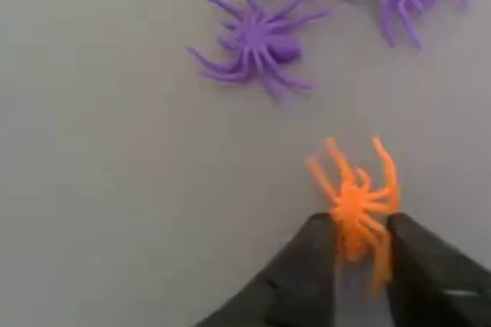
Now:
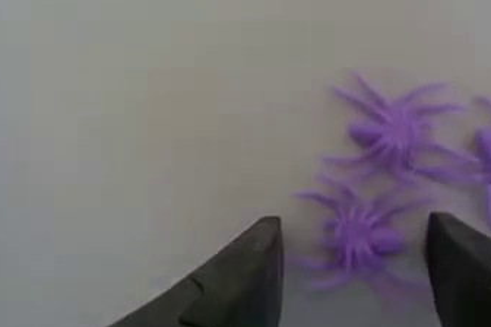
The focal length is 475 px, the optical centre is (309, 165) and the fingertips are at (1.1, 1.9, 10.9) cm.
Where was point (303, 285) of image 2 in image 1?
[205, 78]
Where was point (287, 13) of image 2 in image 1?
out of view
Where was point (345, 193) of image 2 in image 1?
[249, 2]
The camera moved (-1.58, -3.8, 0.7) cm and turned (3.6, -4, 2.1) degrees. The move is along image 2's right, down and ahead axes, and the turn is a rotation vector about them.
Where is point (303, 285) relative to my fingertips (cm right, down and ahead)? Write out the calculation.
Match in image 1: (205, 78)
Lens distortion: small
Corrected for the turn = (205, 78) rotated by (-3.6, 4, -2.1) degrees = (238, 113)
Disparity in y = 113 - 285 = -172 px
Pixels from centre = 113 - 165 = -52 px
Depth = (focal length * move down - pixels from centre * move ahead) / disparity = (475 * (-3.8) - (-52) * 0.7) / (-172) = (-1805 - (-36.4)) / (-172) = -1768.6 / (-172) = 10.3 cm
Right of the camera = (x - centre x) * depth / focal length = (303 - 309) * 10.3 / 475 = -0.1 cm
Down from the camera = (y - centre y) * depth / focal length = (285 - 165) * 10.3 / 475 = 2.6 cm
Offset = (right, down, depth) - fingertips = (-0.1, 2.6, 10.3) - (1.1, 1.9, 10.9) = (-1.2, 0.7, -0.6) cm
If I closed now, would that point be between the fingertips? yes
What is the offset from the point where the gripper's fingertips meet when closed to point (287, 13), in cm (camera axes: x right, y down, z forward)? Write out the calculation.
Match in image 1: out of view, so can't triangulate
Estimated depth ≈ 12.1 cm
Right of the camera = (x - centre x) * depth / focal length = (287 - 309) * 12.1 / 475 = -0.6 cm
Down from the camera = (y - centre y) * depth / focal length = (13 - 165) * 12.1 / 475 = -3.9 cm
Offset = (right, down, depth) - fingertips = (-0.6, -3.9, 12.1) - (1.1, 1.9, 10.9) = (-1.7, -5.8, 1.2) cm
If I closed now, would that point be between the fingertips? no
